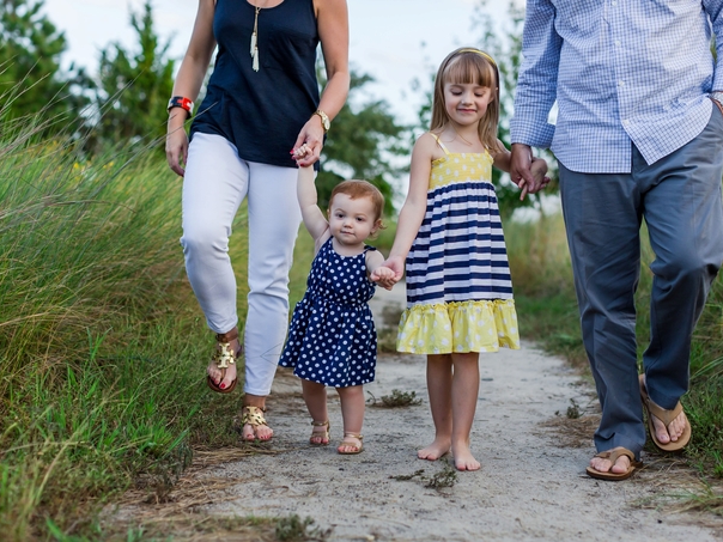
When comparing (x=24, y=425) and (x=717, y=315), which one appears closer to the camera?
(x=24, y=425)

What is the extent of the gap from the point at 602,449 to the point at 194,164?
1880 mm

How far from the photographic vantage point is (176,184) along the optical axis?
548cm

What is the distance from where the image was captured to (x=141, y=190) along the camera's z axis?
4928 millimetres

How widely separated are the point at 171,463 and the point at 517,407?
7.10ft

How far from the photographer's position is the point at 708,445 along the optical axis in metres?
2.98

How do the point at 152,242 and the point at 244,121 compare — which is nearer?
the point at 244,121

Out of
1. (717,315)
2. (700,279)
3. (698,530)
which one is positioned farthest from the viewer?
(717,315)

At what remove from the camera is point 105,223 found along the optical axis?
387cm

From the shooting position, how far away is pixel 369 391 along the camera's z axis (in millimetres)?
4625

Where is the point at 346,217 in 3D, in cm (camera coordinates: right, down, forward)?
(-6, -21, 322)

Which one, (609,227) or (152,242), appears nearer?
(609,227)

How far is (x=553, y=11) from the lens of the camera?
10.6 feet

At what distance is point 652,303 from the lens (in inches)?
116

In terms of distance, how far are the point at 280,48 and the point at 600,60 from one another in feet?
4.07

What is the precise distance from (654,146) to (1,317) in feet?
7.71

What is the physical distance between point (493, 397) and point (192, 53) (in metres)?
2.44

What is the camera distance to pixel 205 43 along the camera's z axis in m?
3.56

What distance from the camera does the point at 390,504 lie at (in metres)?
2.50

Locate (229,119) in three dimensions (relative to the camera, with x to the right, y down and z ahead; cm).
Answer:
(-53, -61, 330)

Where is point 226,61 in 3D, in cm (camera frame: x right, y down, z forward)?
(-56, -87, 340)

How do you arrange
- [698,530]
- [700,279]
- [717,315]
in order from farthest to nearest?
[717,315], [700,279], [698,530]

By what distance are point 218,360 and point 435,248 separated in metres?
1.02
